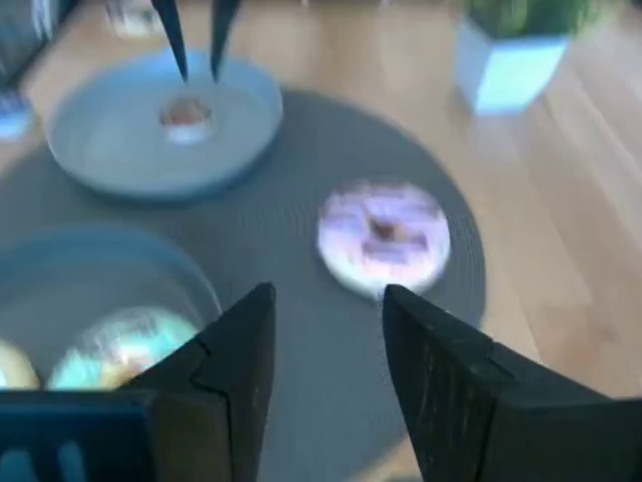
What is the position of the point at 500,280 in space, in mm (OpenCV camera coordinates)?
(113, 25, 284)

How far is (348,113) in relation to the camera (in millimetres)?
396

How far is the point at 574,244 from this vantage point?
0.31 m

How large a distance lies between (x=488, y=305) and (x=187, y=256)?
185 mm

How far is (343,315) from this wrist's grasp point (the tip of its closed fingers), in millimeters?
153

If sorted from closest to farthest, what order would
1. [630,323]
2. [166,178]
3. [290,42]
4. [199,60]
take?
[630,323] < [166,178] < [199,60] < [290,42]

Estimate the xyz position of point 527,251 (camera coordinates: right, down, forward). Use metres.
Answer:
(0.138, 0.007, 0.301)

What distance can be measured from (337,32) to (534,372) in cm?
50.6

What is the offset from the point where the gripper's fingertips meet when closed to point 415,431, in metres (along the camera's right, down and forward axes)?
(0.016, 0.020, -0.021)

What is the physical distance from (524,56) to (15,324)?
41.0 cm

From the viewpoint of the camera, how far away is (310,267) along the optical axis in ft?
0.93

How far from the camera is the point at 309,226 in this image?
304 mm

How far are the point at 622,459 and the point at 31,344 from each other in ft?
0.90

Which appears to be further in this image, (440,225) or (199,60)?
(199,60)

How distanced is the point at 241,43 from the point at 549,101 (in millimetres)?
321

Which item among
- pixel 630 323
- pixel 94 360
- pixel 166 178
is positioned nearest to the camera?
pixel 94 360

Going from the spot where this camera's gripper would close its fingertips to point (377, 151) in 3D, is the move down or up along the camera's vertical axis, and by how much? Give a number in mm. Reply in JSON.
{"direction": "up", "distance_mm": 91}

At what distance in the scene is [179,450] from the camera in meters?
0.04

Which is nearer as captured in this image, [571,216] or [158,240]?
[158,240]

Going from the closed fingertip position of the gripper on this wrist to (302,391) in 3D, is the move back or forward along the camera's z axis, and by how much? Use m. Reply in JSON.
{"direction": "forward", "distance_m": 0.119}

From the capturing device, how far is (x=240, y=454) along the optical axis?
0.07m

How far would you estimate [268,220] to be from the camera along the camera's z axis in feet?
1.00

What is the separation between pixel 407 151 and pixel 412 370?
29.5 cm

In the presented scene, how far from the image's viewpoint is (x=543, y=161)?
36.5 cm

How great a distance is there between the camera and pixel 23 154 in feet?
1.13

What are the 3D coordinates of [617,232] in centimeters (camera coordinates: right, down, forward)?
(20.6, -0.6, 31.7)
